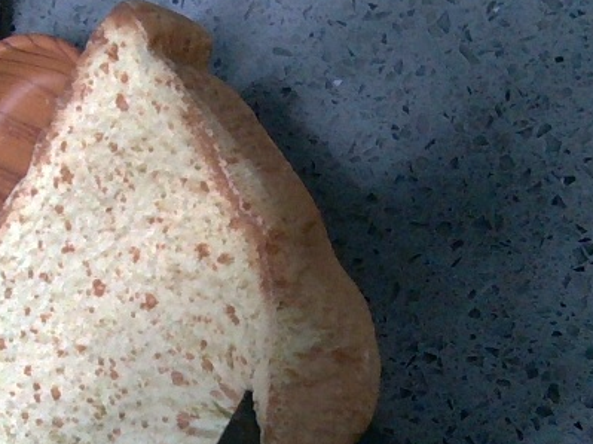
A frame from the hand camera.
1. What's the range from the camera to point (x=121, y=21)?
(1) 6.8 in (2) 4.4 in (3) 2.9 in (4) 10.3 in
(2) 4.4 in
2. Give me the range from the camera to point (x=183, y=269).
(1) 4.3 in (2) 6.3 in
(1) 4.3 in
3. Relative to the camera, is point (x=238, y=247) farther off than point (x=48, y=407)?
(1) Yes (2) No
(2) No
